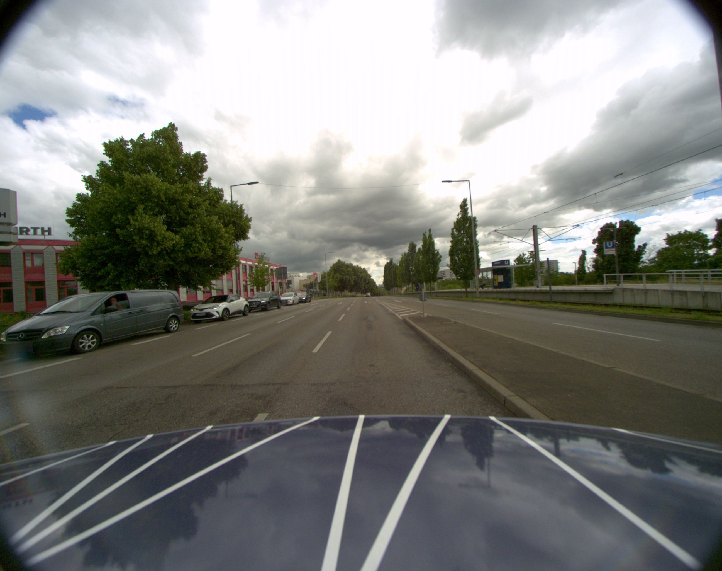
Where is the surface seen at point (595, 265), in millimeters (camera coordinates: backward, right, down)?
(-41964, 38662, -3829)

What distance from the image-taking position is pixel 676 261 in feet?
88.1

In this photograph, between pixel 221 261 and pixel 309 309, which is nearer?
pixel 221 261

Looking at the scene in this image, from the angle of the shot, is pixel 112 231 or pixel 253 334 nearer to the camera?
pixel 253 334

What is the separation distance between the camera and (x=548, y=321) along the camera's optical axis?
10534mm

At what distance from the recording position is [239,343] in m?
8.33

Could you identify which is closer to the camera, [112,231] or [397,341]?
[397,341]

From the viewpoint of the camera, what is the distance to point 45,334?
6.73 metres

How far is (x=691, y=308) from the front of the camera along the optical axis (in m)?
13.0

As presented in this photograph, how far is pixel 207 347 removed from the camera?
7.94 meters

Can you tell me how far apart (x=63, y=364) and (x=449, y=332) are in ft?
35.2

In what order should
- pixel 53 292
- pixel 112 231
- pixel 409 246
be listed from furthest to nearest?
pixel 409 246
pixel 53 292
pixel 112 231

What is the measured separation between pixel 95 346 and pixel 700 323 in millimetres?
18494

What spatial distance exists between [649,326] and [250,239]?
2116 centimetres

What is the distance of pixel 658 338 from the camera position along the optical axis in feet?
22.6

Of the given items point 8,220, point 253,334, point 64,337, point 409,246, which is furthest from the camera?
point 409,246

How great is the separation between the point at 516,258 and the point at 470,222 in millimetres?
27297

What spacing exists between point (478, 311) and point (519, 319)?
3377 mm

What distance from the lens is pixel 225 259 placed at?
16279 mm

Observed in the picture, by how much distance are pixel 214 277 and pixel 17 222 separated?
11.2m

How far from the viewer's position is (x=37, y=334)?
6701 millimetres

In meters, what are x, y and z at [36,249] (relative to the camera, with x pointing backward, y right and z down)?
(-24.66, -31.75, -3.77)

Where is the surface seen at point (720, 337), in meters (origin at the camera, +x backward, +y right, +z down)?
(-6.80, 9.61, 1.31)
